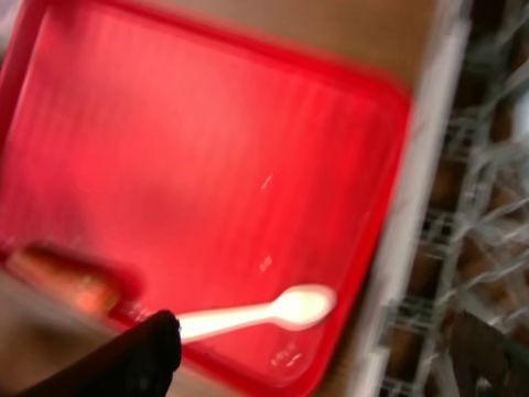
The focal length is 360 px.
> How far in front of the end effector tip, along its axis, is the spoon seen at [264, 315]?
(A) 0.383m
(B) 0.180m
(B) 0.180m
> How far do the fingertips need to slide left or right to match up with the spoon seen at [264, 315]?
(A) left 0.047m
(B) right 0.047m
(A) left 0.047m
